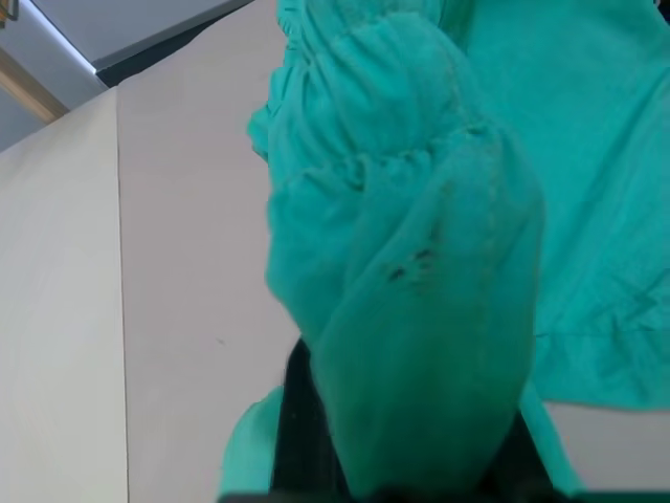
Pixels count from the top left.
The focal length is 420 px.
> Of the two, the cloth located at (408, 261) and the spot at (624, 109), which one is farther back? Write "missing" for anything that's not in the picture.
the spot at (624, 109)
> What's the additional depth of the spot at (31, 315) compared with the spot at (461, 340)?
0.272 m
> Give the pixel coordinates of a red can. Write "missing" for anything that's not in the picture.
missing
